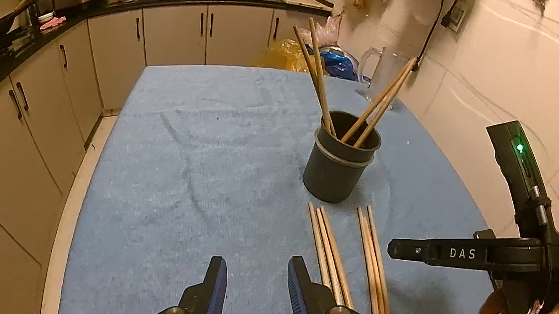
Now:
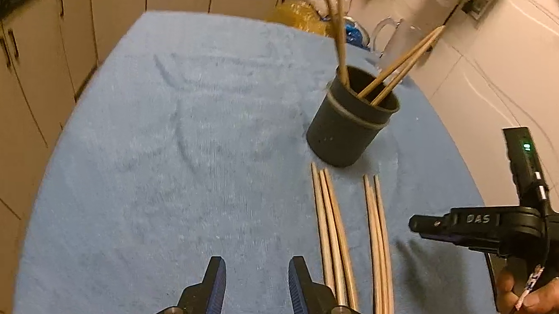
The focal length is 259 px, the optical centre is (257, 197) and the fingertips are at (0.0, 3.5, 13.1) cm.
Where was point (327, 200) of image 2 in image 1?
[324, 233]
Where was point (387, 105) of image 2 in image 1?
[369, 144]
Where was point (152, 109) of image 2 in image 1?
[165, 167]
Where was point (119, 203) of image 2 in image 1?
[146, 251]
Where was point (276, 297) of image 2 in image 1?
out of view
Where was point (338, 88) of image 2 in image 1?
[324, 136]
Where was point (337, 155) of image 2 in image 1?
[331, 192]
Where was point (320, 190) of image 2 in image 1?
[318, 225]
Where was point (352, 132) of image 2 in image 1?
[340, 172]
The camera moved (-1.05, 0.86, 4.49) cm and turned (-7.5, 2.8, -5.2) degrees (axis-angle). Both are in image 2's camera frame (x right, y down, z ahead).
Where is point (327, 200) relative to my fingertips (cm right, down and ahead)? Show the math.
Same point in image 1: (324, 233)
Lens distortion: small
Without the rotation = (324, 233) rotated by (7.5, -2.8, 5.2) degrees = (308, 204)
Shift in x = 308 - 327 = -19 px
Pixels from centre = 308 - 257 = 51 px
Depth = (focal length * move right - pixels from centre * move ahead) / shift = (259 * (-1.05) - 51 * 4.49) / (-19) = (-271.95 - 228.99) / (-19) = -500.94 / (-19) = 26.4 cm
Right of the camera ~ 7.3 cm
Down from the camera ~ 0.3 cm
From the fingertips = (right, down, depth) - fingertips = (7.3, 0.3, 26.4) - (0.0, 3.5, 13.1) = (7.3, -3.2, 13.3) cm
Between the fingers? no
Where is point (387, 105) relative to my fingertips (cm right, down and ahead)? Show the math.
Same point in image 1: (369, 144)
Lens distortion: too large to triangulate
Estimated depth ~ 25.9 cm
Right of the camera ~ 15.0 cm
Down from the camera ~ -10.6 cm
From the fingertips = (right, down, depth) - fingertips = (15.0, -10.6, 25.9) - (0.0, 3.5, 13.1) = (15.0, -14.1, 12.8) cm
Between the fingers? no
